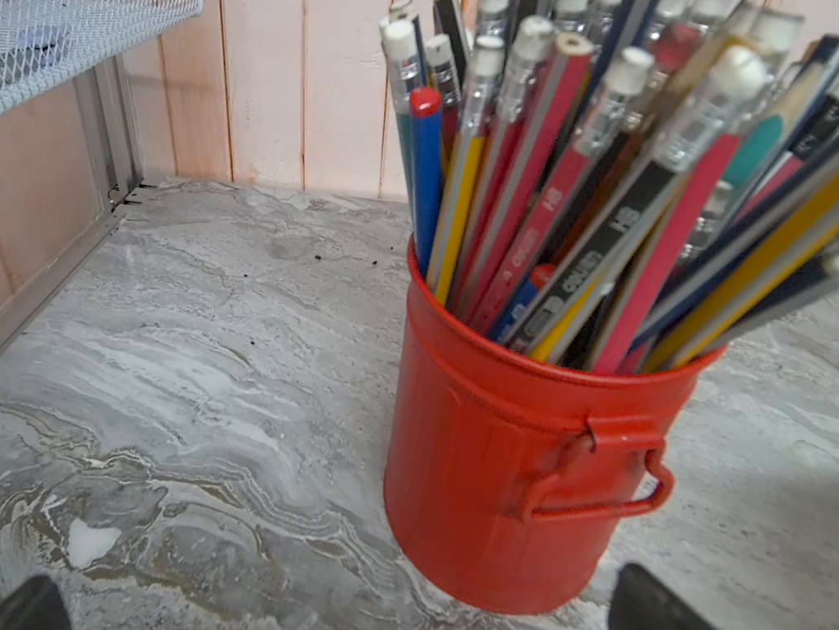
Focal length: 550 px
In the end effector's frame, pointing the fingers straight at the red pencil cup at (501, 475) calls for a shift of 48 millimetres right and 31 millimetres down.
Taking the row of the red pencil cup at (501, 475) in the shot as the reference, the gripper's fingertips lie below it.
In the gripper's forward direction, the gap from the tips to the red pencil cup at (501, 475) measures 57 millimetres.
